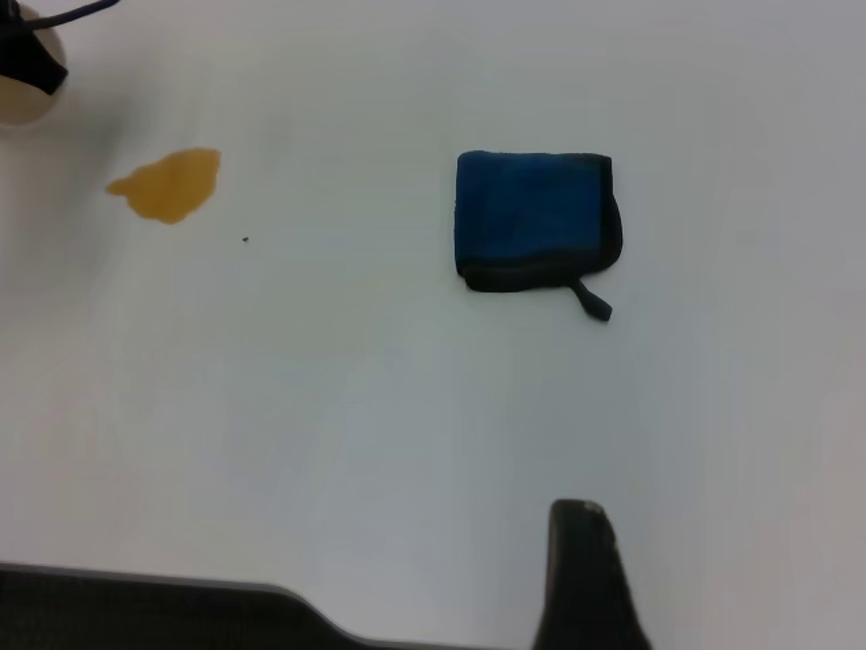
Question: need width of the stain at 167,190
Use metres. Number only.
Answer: 0.069

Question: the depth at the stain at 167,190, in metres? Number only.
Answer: 0.619

